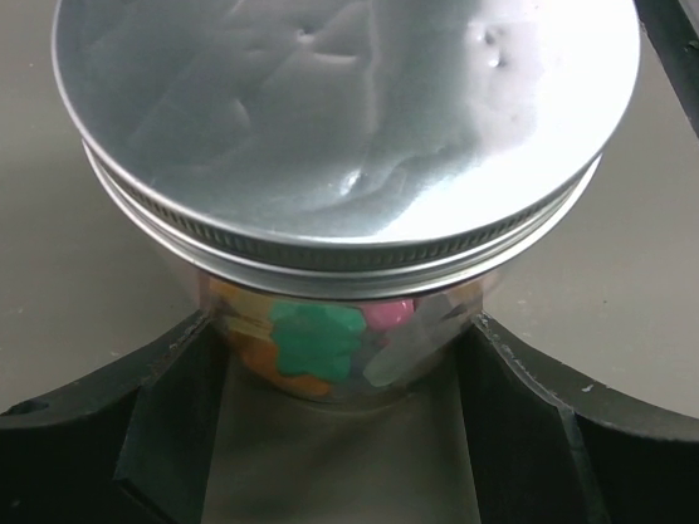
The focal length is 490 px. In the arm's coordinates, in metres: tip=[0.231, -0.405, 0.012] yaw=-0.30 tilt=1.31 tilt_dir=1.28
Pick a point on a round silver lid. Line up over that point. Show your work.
Round silver lid: at (342, 103)
Where the gripper would land: (340, 317)
Offset right in the image ~ 0.005 m
Offset up in the image ~ -0.004 m
Image right, in the arm's axes = (cos(yaw), sin(yaw)) = (cos(-0.30), sin(-0.30)) = (0.955, -0.296)
Image up, in the arm's axes = (-sin(yaw), cos(yaw)) = (0.296, 0.955)
Move = offset right * image right + offset up * image up = 0.005 * (0.955, -0.296) + (-0.004) * (0.296, 0.955) = (0.004, -0.005) m
Target = tip + move = (0.231, -0.405) + (0.004, -0.005) = (0.235, -0.410) m
Length of the move = sqrt(0.004**2 + (-0.005)**2) = 0.006 m
Lined up before the move (within 0.02 m)? 0.006 < 0.02, so yes
